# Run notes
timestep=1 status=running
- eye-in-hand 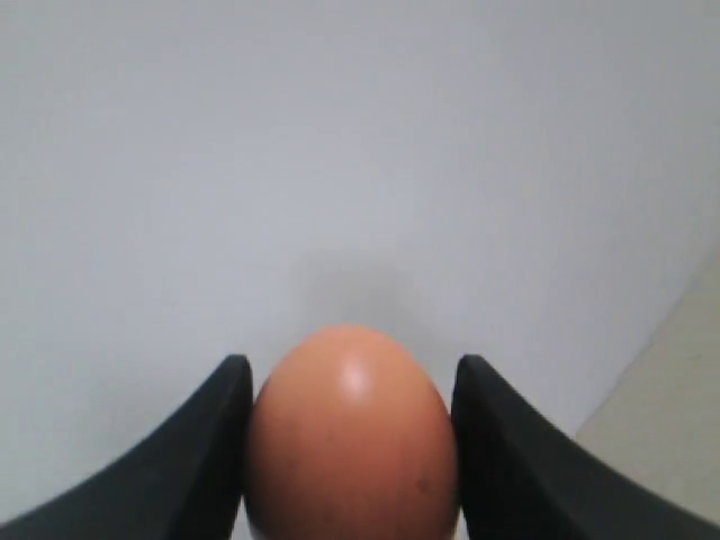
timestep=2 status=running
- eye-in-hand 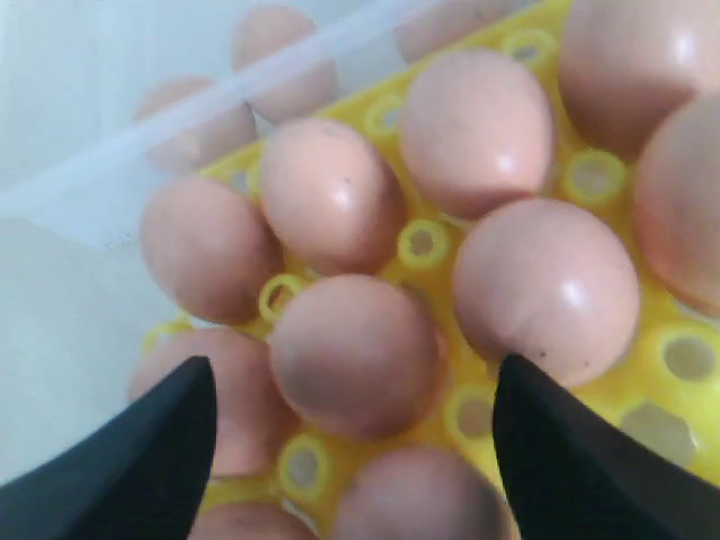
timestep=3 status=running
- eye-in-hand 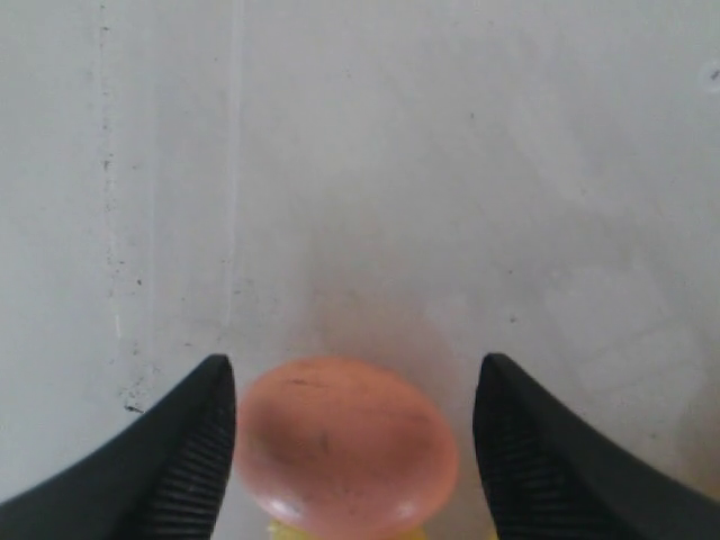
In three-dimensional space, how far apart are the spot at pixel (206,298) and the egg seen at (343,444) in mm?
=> 63 mm
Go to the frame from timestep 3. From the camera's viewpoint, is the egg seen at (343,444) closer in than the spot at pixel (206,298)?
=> yes
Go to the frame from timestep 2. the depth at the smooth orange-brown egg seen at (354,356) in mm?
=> 127 mm
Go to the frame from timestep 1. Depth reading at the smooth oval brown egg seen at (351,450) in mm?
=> 95 mm
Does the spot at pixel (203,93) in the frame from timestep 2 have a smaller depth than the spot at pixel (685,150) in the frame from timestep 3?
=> no
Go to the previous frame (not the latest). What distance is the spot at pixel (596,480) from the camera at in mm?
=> 75 mm
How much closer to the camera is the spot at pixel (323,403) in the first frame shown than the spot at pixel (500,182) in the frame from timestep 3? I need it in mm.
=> 41 mm
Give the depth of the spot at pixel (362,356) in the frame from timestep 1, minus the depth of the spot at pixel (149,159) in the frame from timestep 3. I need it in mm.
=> -49 mm
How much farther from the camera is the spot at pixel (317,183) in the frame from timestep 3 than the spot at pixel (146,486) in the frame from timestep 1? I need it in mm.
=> 78 mm
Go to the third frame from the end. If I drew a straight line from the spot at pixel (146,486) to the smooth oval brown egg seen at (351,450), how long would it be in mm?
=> 36 mm
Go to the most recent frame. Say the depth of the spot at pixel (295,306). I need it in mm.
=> 157 mm
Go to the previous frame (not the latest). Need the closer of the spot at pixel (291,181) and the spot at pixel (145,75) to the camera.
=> the spot at pixel (291,181)
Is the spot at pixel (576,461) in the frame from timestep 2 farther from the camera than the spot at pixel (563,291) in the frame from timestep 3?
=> no
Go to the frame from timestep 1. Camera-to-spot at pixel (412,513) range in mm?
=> 94 mm
